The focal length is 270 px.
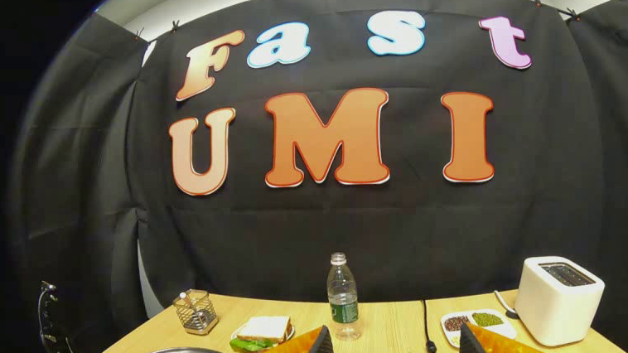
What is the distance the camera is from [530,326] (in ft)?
1.001

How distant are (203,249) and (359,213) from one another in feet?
1.819

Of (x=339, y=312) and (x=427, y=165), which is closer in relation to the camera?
(x=339, y=312)

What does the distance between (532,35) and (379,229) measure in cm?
98.9

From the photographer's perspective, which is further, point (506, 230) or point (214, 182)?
point (214, 182)

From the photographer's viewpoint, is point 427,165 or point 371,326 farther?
point 427,165

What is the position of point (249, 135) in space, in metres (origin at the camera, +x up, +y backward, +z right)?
(0.144, -0.791, -0.202)

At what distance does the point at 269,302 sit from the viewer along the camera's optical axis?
0.715m

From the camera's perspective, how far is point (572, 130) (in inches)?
21.41

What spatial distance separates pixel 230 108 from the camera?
812 mm

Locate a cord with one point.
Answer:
[427,328]

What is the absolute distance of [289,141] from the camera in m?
0.761

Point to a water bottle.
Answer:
(343, 299)

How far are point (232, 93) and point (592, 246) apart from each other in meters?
1.377

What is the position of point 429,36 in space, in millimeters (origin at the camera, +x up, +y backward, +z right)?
(529, -685, 319)

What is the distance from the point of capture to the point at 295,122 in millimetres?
761

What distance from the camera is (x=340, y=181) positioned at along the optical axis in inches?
28.50

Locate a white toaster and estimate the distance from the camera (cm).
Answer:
(558, 299), 24.5 cm

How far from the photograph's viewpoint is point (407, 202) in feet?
2.221

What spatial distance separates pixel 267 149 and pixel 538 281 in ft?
2.550
